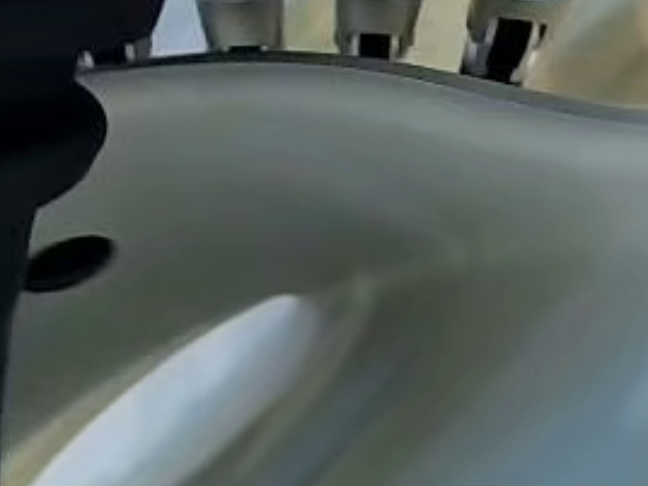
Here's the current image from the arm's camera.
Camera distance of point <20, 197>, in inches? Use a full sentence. The range from the camera to point <20, 197> is 2in.
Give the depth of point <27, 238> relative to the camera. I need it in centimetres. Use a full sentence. The distance between the lens and point <27, 238> is 6cm.
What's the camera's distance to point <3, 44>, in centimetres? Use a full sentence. From the lens, point <3, 44> is about 5cm away.
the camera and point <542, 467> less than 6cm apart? No.
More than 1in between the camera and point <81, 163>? Yes.
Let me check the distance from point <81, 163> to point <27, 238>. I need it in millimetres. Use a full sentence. The segment joining point <81, 163> and point <27, 238> has a length of 8mm.
